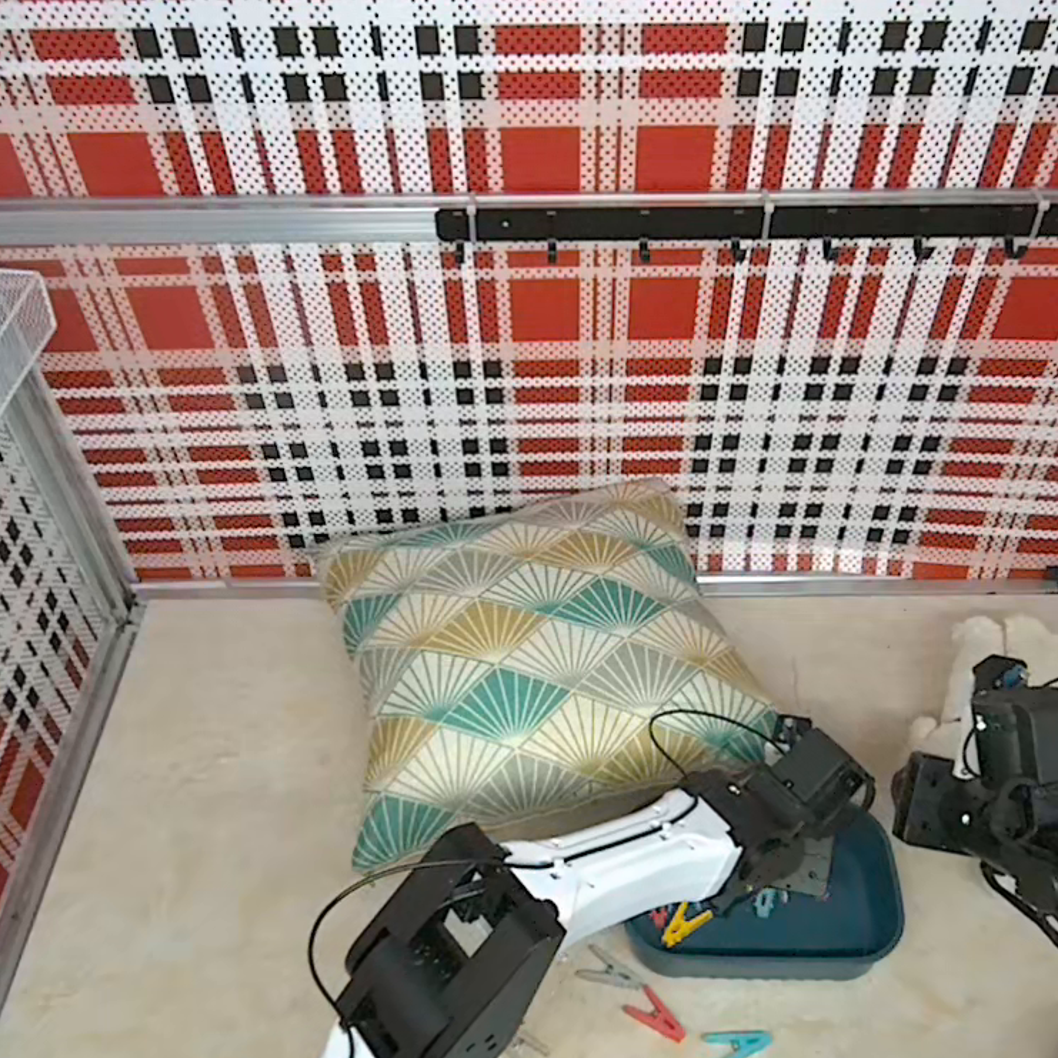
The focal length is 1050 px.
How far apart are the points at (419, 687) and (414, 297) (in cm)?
37.8
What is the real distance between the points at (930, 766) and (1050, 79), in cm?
57.1
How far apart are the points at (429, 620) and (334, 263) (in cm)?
34.0
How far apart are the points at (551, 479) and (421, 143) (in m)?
0.398
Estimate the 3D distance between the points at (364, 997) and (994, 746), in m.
0.416
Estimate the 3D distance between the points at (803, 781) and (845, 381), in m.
0.521
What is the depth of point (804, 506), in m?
1.229
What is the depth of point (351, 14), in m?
0.809
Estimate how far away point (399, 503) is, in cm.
122.2
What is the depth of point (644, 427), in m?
1.137
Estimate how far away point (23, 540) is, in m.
1.097
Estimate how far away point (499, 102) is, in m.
0.860
